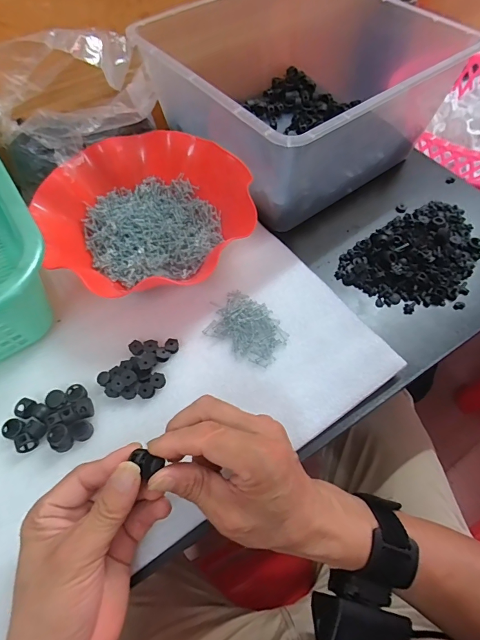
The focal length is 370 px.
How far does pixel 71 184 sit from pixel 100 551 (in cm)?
36.4

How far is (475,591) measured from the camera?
26.1cm

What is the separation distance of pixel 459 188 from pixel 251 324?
0.331 m

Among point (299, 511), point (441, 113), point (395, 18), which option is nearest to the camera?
point (299, 511)

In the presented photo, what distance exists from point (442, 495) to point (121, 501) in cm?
39.5

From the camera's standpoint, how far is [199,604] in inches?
17.13

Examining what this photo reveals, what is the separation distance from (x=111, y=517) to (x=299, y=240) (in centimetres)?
35.8

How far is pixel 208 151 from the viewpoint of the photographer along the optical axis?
0.424 metres

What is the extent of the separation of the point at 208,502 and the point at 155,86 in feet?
1.586

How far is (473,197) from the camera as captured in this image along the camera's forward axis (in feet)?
1.500

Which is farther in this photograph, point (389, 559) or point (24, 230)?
point (24, 230)

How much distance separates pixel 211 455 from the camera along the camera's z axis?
22.7cm

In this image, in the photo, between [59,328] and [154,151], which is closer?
[59,328]

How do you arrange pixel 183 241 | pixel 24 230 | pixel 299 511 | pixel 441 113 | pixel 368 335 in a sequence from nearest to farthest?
pixel 299 511 < pixel 24 230 < pixel 368 335 < pixel 183 241 < pixel 441 113

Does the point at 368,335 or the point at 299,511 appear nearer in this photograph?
the point at 299,511

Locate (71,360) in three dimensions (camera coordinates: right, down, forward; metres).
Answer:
(-0.164, 0.039, 0.363)

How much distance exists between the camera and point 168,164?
1.485 ft

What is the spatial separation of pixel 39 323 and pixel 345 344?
0.292 metres

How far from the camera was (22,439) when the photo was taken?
31.4 centimetres

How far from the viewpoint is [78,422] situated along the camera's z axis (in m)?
0.319

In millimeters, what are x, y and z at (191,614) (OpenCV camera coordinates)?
(-55, 330, 417)

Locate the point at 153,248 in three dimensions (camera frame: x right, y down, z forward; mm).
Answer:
(-95, -78, 409)

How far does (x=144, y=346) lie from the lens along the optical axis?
0.359m
